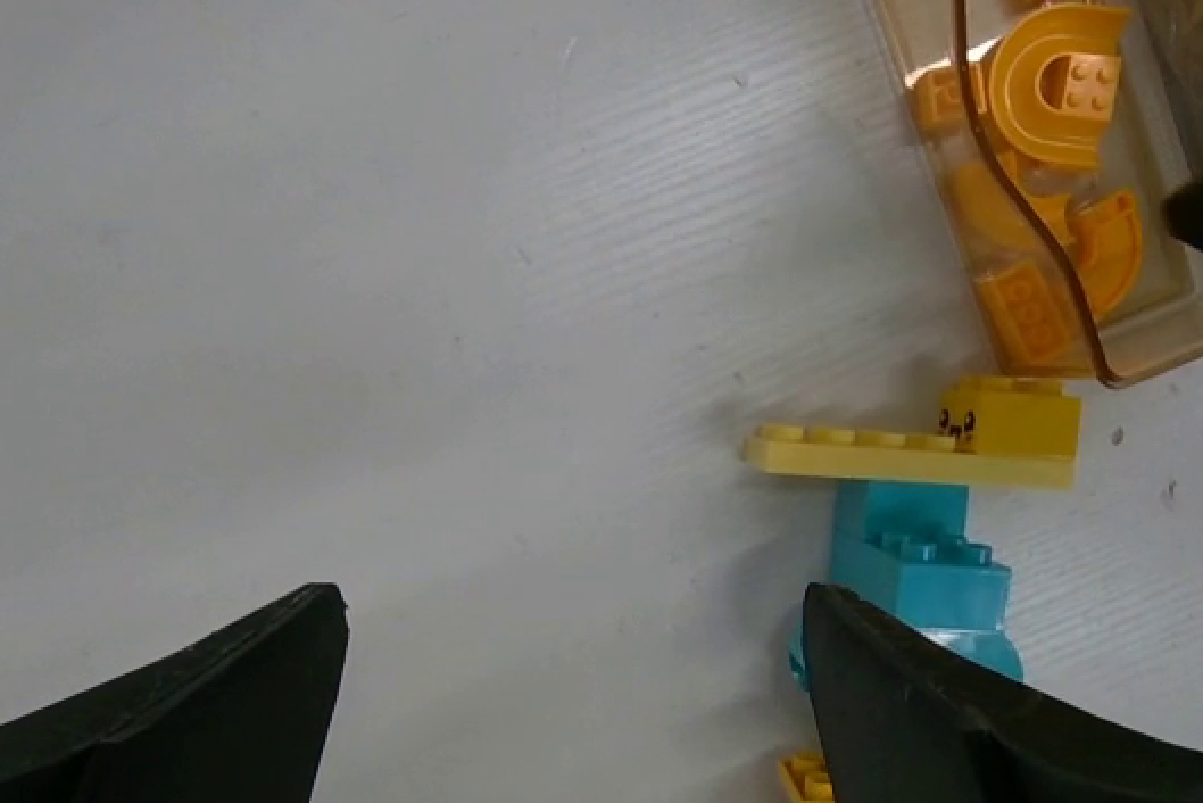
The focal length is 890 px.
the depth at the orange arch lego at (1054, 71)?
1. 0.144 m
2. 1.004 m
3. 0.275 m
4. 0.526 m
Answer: 3.
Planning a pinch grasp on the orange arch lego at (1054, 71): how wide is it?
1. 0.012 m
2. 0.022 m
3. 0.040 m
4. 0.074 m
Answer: 3.
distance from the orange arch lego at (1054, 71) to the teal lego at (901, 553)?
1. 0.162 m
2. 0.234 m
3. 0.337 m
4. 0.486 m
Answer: 1.
